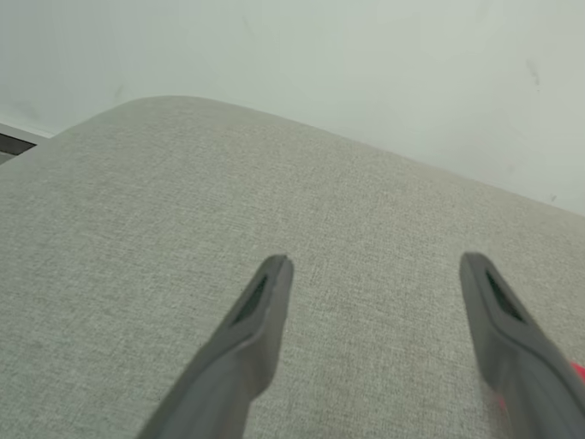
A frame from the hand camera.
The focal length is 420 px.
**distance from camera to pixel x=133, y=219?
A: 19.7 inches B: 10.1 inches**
B

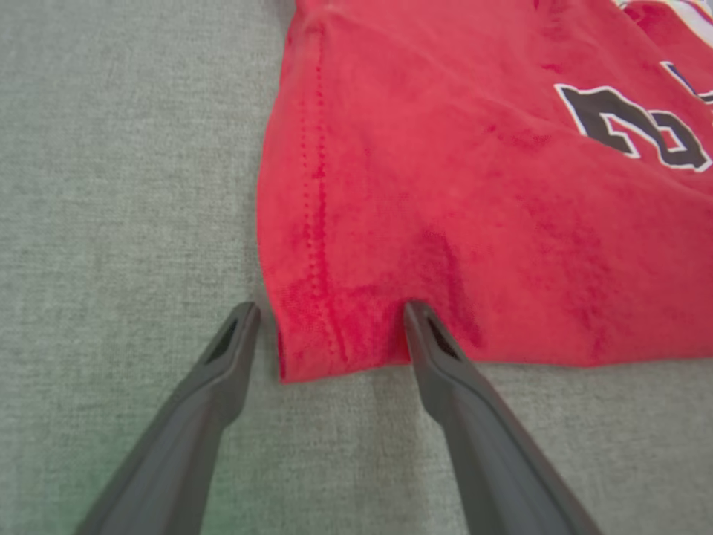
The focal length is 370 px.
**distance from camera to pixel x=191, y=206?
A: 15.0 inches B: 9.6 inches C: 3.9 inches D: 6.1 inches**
C

